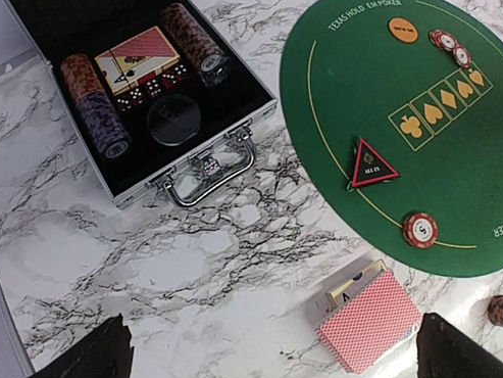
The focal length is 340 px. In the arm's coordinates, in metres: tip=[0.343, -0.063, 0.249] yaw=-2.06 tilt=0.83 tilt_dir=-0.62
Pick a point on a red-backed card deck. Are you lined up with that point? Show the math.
Red-backed card deck: at (366, 327)
Where the gripper would land, going straight down: (241, 310)
Offset right in the picture ≈ 0.115 m
Offset up in the picture ≈ -0.020 m
Picture right, in the arm's axes = (cos(yaw), sin(yaw)) = (cos(-2.06), sin(-2.06)) = (-0.470, -0.883)
Picture up, in the arm's axes = (-sin(yaw), cos(yaw)) = (0.883, -0.470)
Move = offset right * picture right + offset up * picture up = 0.115 * (-0.470, -0.883) + (-0.020) * (0.883, -0.470) = (-0.072, -0.092) m
New position = tip + move = (0.343, -0.063) + (-0.072, -0.092) = (0.271, -0.155) m
Distance to move = sqrt((-0.072)^2 + (-0.092)^2) = 0.117 m
Lined up (within 0.02 m)? 0.117 >= 0.02, so no
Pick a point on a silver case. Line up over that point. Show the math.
Silver case: at (180, 164)
Where the gripper would land, going straight down: (241, 310)
Offset right in the picture ≈ -0.063 m
Offset up in the picture ≈ 0.142 m
Picture right, in the arm's axes = (cos(yaw), sin(yaw)) = (cos(-2.06), sin(-2.06)) = (-0.470, -0.883)
Picture up, in the arm's axes = (-sin(yaw), cos(yaw)) = (0.883, -0.470)
Move = offset right * picture right + offset up * picture up = -0.063 * (-0.470, -0.883) + 0.142 * (0.883, -0.470) = (0.155, -0.011) m
New position = tip + move = (0.343, -0.063) + (0.155, -0.011) = (0.498, -0.074) m
Distance to move = sqrt(0.155^2 + (-0.011)^2) = 0.155 m
Lined up before moving (within 0.02 m)? 0.155 >= 0.02, so no
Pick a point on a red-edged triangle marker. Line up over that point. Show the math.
Red-edged triangle marker: at (372, 170)
Where the gripper would land, going straight down: (241, 310)
Offset right in the picture ≈ 0.145 m
Offset up in the picture ≈ 0.146 m
Picture right, in the arm's axes = (cos(yaw), sin(yaw)) = (cos(-2.06), sin(-2.06)) = (-0.470, -0.883)
Picture up, in the arm's axes = (-sin(yaw), cos(yaw)) = (0.883, -0.470)
Move = offset right * picture right + offset up * picture up = 0.145 * (-0.470, -0.883) + 0.146 * (0.883, -0.470) = (0.061, -0.197) m
New position = tip + move = (0.343, -0.063) + (0.061, -0.197) = (0.404, -0.260) m
Distance to move = sqrt(0.061^2 + (-0.197)^2) = 0.206 m
Lined up before moving (within 0.02 m)? 0.206 >= 0.02, so no
